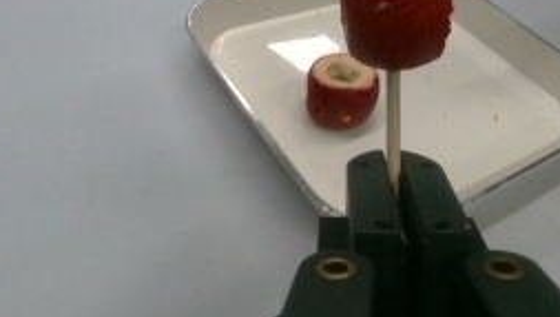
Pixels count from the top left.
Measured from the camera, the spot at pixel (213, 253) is 16 cm away.
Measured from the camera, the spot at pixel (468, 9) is 25 cm away.
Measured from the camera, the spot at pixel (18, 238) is 16 cm away.
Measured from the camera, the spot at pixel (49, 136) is 19 cm away.
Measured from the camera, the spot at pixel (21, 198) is 17 cm away.
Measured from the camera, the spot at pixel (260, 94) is 21 cm away.
